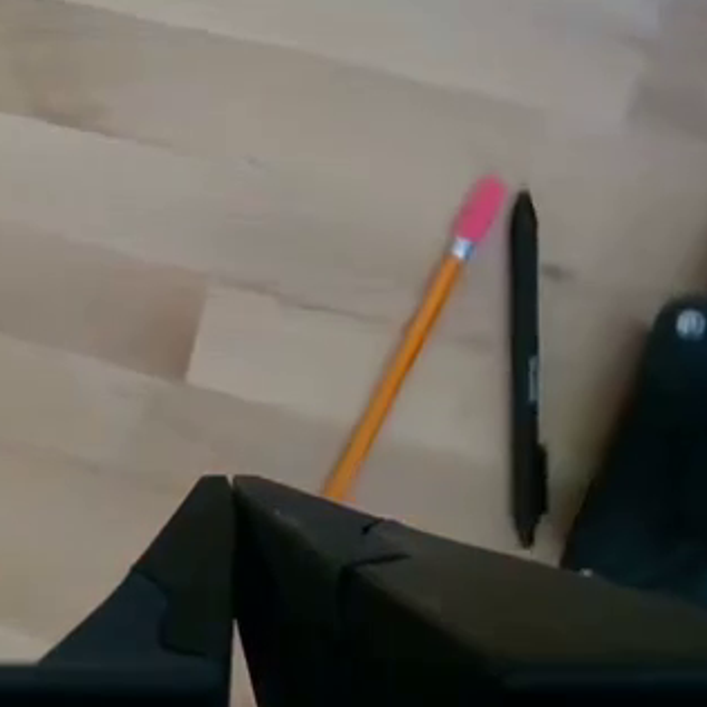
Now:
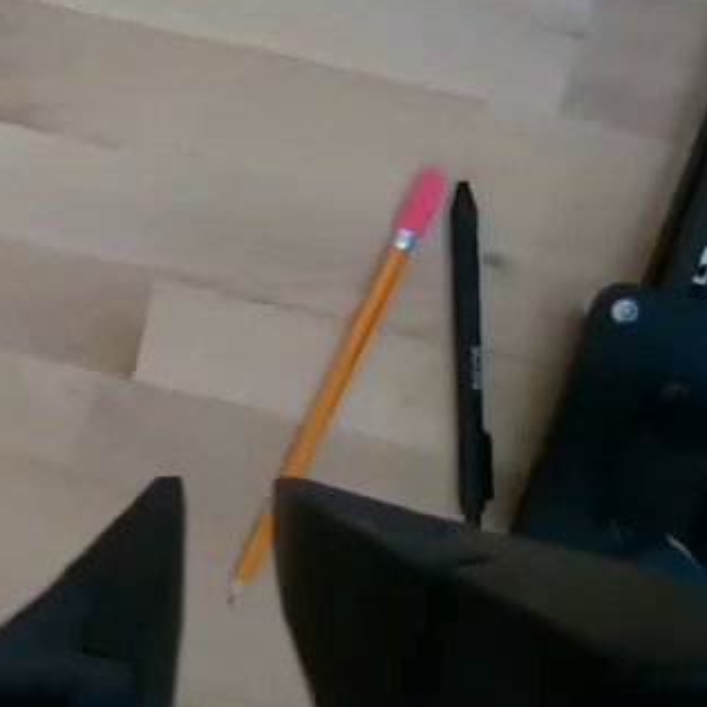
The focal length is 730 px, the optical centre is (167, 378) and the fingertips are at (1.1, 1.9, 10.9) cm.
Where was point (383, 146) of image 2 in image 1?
[443, 153]
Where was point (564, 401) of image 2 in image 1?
[626, 415]
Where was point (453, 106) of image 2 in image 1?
[515, 113]
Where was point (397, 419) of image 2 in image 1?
[451, 429]
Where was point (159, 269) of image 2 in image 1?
[213, 273]
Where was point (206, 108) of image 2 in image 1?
[268, 113]
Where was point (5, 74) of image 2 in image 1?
[69, 79]
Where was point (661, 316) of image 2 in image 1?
out of view
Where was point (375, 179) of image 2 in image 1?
[435, 184]
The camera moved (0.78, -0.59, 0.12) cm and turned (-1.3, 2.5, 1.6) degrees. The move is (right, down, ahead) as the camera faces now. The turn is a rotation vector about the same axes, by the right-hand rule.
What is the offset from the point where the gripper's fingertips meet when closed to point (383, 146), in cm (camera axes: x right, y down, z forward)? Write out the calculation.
In image 1: (443, 153)
Lens distortion: small
Corrected for the turn = (443, 153) rotated by (1.3, -2.5, -1.6) degrees = (403, 131)
Shift in x = 403 - 383 = 20 px
Pixels from centre = 403 - 167 = 236 px
Depth = (focal length · move right - pixels from centre · move ahead) / shift = (730 · 0.78 - 236 · 0.12) / 20 = (569.4 - 28.32) / 20 = 541.08 / 20 = 27.1 cm
Right of the camera = (x - centre x) · depth / focal length = (383 - 167) · 27.1 / 730 = 8.0 cm
Down from the camera = (y - centre y) · depth / focal length = (146 - 378) · 27.1 / 730 = -8.6 cm
From the fingertips = (right, down, depth) - fingertips = (8.0, -8.6, 27.1) - (1.1, 1.9, 10.9) = (6.9, -10.5, 16.2) cm
If I closed now, would that point be between the fingertips? no
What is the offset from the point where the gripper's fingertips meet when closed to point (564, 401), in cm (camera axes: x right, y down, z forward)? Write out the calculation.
In image 1: (626, 415)
Lens distortion: small
Corrected for the turn = (626, 415) rotated by (1.3, -2.5, -1.6) degrees = (583, 386)
Shift in x = 583 - 564 = 19 px
Pixels from centre = 583 - 167 = 416 px
Depth = (focal length · move right - pixels from centre · move ahead) / shift = (730 · 0.78 - 416 · 0.12) / 19 = (569.4 - 49.92) / 19 = 519.48 / 19 = 27.3 cm
Right of the camera ≈ 15.0 cm
Down from the camera ≈ 0.9 cm
From the fingertips = (right, down, depth) - fingertips = (15.0, 0.9, 27.3) - (1.1, 1.9, 10.9) = (13.9, -1.0, 16.4) cm
If I closed now, would that point be between the fingertips? no
